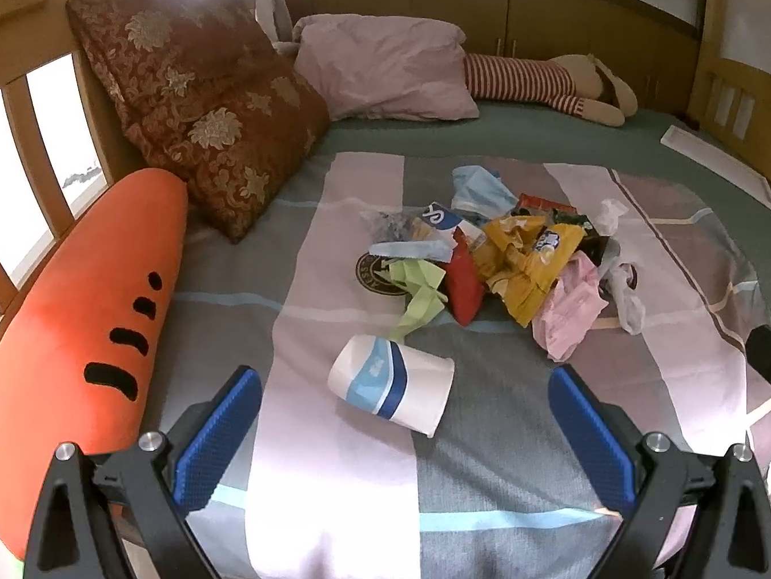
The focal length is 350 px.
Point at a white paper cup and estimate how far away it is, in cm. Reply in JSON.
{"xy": [390, 380], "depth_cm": 24.1}
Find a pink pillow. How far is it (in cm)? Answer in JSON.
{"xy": [371, 66], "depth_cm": 78.3}
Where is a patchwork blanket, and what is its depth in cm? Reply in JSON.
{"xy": [485, 520], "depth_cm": 20.6}
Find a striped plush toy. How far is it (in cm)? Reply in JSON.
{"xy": [574, 84], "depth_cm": 93.1}
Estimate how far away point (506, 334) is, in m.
0.339
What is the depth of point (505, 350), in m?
0.324
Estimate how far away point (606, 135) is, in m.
0.831
